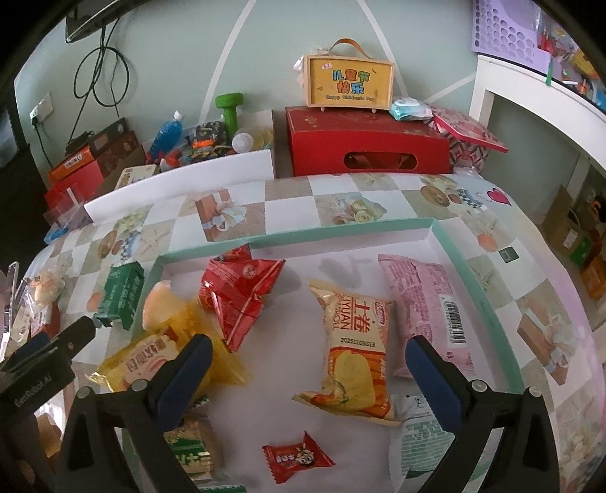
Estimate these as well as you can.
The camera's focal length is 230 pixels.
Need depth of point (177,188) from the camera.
Roughly 32.7cm from the viewpoint.

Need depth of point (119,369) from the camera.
Roughly 10.1cm from the viewpoint.

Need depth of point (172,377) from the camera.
Roughly 6.7cm from the viewpoint.

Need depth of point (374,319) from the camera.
Roughly 14.1cm from the viewpoint.

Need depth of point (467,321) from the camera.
Roughly 17.0cm from the viewpoint.

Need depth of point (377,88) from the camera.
Roughly 40.6cm from the viewpoint.

